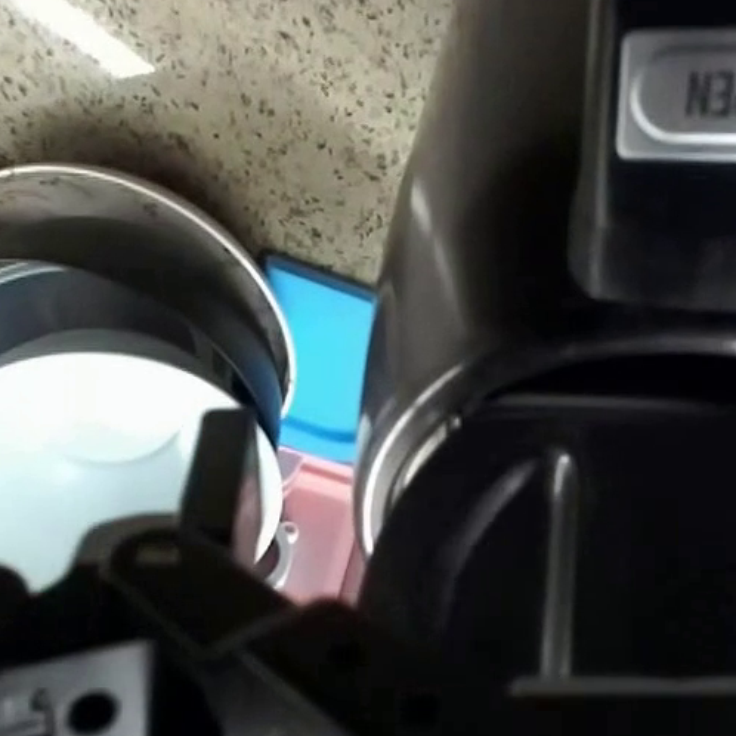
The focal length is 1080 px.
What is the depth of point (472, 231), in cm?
19.0
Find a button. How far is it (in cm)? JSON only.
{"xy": [732, 90], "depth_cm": 14.9}
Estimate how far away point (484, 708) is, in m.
0.086
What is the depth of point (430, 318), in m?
0.189
